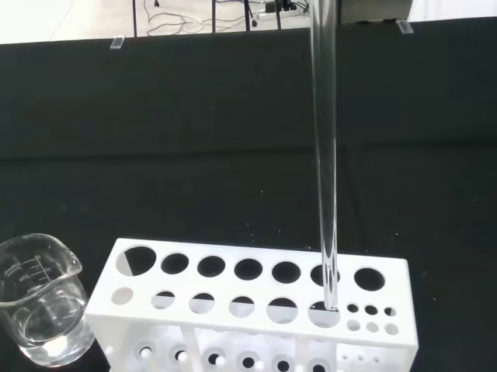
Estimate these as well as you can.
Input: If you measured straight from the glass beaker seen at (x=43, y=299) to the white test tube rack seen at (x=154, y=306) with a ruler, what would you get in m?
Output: 0.103 metres
